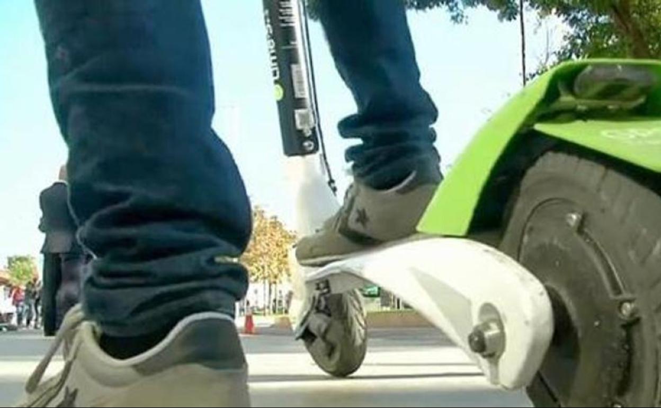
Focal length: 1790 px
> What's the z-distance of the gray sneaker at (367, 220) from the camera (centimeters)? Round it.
Around 311 centimeters
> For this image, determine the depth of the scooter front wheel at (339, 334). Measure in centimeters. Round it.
Around 356 centimeters
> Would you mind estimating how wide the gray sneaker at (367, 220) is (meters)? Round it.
Around 0.11 meters
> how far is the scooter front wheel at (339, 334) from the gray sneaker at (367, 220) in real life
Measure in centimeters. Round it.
Around 51 centimeters
